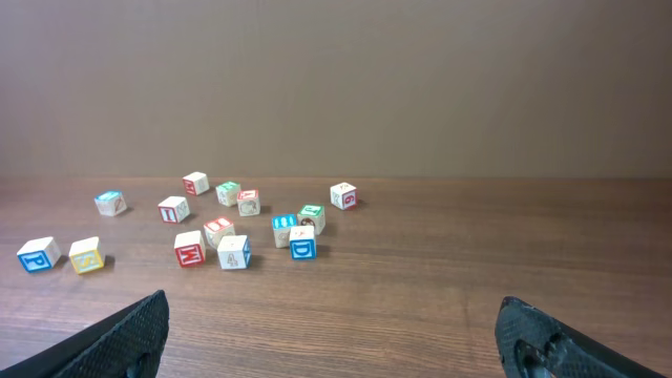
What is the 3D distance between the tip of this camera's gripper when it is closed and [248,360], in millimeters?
240

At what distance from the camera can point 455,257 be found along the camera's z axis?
0.40m

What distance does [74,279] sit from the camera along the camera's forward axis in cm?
41.0

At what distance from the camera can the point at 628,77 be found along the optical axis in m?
0.51

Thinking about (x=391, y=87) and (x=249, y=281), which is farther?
(x=391, y=87)

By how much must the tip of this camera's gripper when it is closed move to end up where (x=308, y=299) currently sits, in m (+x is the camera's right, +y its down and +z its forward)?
(-0.025, 0.082, 0.259)

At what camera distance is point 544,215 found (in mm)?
470

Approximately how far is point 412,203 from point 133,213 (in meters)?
0.45

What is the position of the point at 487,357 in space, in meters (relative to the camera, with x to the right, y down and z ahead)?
(0.128, 0.141, 0.280)

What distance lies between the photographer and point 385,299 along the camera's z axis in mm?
346

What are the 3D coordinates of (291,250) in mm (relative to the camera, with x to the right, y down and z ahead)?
(-50, 76, 412)

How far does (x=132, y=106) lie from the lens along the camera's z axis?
2.110 ft

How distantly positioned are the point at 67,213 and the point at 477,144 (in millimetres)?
710

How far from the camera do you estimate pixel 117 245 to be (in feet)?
1.56

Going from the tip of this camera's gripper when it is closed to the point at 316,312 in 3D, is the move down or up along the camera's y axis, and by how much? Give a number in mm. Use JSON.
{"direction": "down", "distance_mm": 89}

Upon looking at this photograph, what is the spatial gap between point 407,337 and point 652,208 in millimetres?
426

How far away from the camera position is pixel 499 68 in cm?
52.6

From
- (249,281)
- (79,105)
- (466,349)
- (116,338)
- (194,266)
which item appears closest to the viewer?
(116,338)

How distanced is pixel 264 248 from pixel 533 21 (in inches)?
19.80

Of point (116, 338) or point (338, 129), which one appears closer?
point (116, 338)

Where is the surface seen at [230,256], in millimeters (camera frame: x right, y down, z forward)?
(-121, 81, 401)

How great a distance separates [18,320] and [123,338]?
0.41 meters

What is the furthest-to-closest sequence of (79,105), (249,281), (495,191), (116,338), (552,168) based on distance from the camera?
1. (79,105)
2. (552,168)
3. (495,191)
4. (249,281)
5. (116,338)

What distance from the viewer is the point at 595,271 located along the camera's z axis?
363mm

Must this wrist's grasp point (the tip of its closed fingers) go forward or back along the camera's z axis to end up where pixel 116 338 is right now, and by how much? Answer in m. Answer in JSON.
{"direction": "back", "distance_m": 0.022}

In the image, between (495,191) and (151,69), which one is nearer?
(495,191)

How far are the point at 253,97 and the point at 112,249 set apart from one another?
32.5 cm
